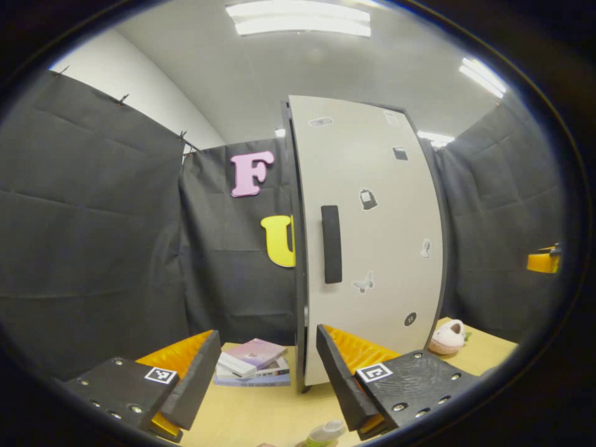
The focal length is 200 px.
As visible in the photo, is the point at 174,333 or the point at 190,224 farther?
the point at 190,224

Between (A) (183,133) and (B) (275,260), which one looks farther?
(A) (183,133)

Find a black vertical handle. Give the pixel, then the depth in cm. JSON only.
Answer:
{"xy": [330, 244], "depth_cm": 40.0}

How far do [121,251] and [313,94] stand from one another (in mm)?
2912

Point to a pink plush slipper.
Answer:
(448, 338)

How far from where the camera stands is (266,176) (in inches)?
48.90

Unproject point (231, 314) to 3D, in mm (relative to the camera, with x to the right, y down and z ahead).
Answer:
(-351, 579, 951)

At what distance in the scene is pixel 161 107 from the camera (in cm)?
137.2

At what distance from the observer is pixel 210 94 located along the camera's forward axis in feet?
6.46

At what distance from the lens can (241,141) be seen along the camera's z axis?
3.34 metres

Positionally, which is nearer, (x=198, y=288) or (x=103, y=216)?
(x=103, y=216)

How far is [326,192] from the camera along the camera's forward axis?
0.44 m

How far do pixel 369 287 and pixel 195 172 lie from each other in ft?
4.43

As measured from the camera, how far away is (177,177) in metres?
1.15

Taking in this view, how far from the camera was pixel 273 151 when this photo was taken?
1.30 m

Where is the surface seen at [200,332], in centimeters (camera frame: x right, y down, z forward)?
(-55.1, 75.7, 92.1)

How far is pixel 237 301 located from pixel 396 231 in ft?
2.96

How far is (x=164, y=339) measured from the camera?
70.0 centimetres

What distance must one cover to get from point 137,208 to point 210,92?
7.504 ft
